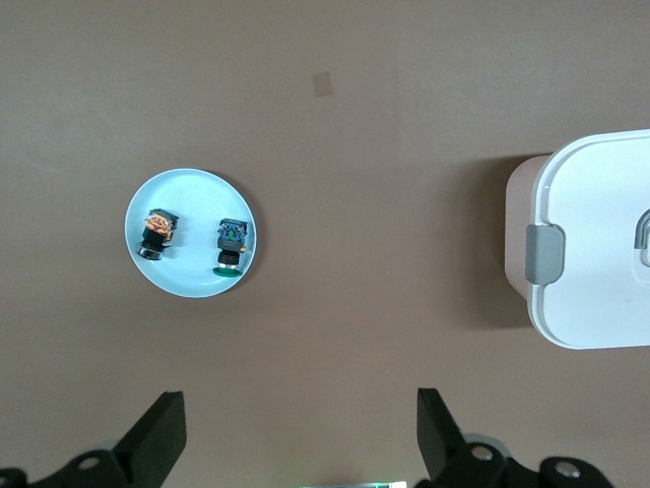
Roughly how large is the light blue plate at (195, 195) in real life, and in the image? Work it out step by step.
Real size ≈ 18.2 cm
Edge pixels: (125, 233), (255, 233)
Apparent size = 255 - 125 = 130 px
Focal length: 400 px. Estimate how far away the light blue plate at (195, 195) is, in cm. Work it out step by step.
Depth = focal length × real size / apparent size = 400 × 18.2 / 130 = 56.0 cm
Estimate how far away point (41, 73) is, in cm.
51.6
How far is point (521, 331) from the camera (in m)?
0.599
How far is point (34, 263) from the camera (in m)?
0.578
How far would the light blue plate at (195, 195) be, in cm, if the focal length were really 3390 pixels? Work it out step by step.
Depth = focal length × real size / apparent size = 3390 × 18.2 / 130 = 474.6 cm
